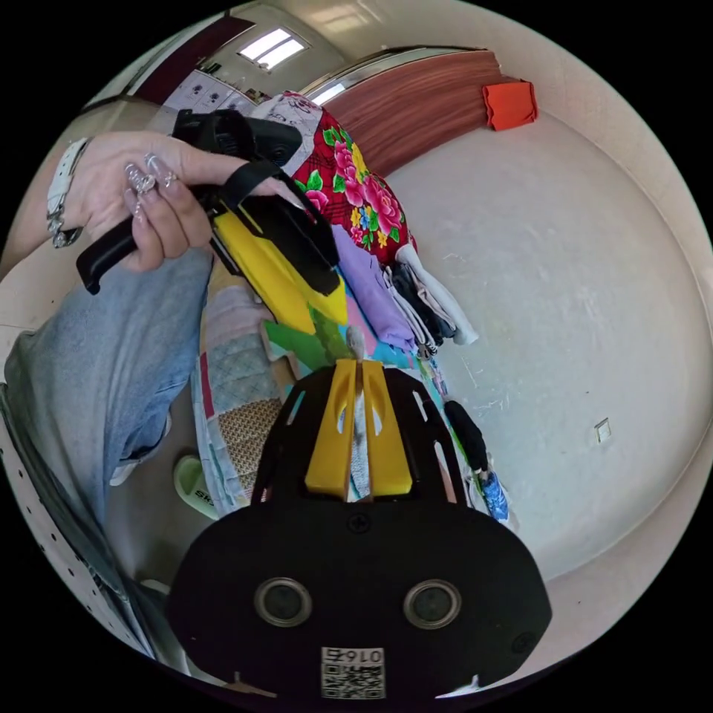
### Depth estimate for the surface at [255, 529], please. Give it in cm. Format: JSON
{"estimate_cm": 4.1}

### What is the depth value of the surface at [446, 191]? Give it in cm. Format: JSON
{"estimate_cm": 115.5}

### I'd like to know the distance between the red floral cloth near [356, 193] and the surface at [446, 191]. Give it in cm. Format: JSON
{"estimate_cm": 99.9}

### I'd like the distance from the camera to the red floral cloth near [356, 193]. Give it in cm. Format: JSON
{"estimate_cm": 67.7}

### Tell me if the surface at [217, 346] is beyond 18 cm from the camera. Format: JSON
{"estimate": true}

